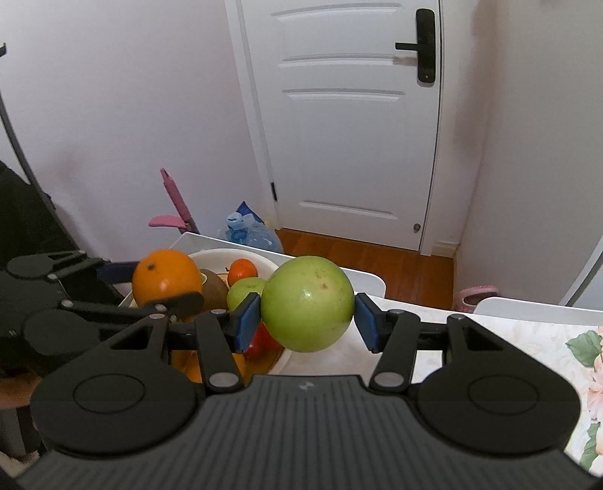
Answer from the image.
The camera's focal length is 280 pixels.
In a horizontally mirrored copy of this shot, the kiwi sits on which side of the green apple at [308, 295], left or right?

right

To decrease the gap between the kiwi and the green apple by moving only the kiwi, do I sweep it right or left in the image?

right

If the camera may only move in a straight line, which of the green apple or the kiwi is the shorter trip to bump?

the green apple

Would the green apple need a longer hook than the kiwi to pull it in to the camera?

no

